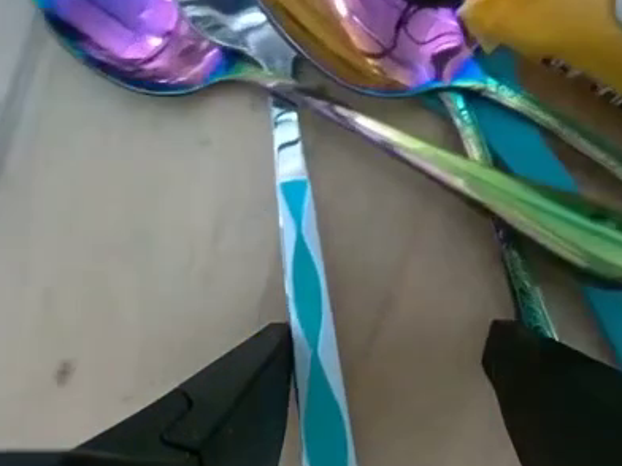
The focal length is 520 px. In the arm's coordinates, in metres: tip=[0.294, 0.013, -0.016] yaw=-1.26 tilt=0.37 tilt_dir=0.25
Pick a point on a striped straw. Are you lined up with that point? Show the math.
Striped straw: at (303, 281)
Where the gripper would land: (388, 337)
Gap right in the picture: about -0.018 m
Gap up in the picture: about 0.013 m
Picture right, in the arm's axes = (cos(yaw), sin(yaw)) = (cos(-1.26), sin(-1.26)) = (0.306, -0.952)
Picture up, in the arm's axes = (-sin(yaw), cos(yaw)) = (0.952, 0.306)
Move = gap right * picture right + gap up * picture up = -0.018 * (0.306, -0.952) + 0.013 * (0.952, 0.306) = (0.007, 0.021) m
Goal = tip + move = (0.294, 0.013) + (0.007, 0.021) = (0.301, 0.034) m
Length of the move = sqrt(0.007^2 + 0.021^2) = 0.022 m
Lined up (within 0.02 m)? 0.022 >= 0.02, so no
